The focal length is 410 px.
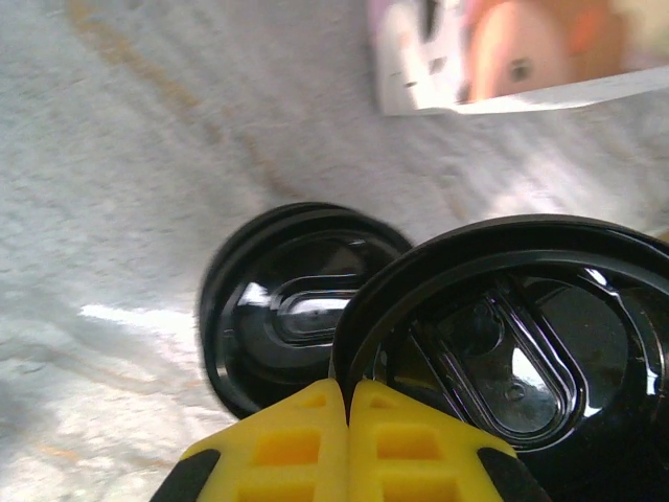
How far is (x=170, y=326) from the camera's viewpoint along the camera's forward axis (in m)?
0.173

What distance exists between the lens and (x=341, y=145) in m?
0.180

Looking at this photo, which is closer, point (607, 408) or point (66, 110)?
point (607, 408)

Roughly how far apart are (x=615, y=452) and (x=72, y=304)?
184 millimetres

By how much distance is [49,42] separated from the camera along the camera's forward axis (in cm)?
13.7

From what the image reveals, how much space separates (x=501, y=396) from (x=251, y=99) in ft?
0.450

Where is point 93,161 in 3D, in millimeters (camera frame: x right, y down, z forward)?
(-91, -33, 150)

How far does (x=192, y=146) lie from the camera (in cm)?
16.0

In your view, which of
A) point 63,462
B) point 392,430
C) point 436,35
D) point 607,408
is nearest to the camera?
point 392,430

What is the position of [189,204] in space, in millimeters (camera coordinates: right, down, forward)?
(-60, -19, 165)

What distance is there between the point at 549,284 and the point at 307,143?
0.116m

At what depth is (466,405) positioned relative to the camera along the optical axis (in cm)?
10.3

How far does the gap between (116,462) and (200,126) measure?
0.492 feet

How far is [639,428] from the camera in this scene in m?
0.097

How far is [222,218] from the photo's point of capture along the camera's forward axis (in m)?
0.170

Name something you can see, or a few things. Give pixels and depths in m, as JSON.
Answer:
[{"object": "black lid", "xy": [502, 345], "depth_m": 0.098}]

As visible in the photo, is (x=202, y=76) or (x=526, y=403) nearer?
(x=526, y=403)

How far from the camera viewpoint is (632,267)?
0.078 meters
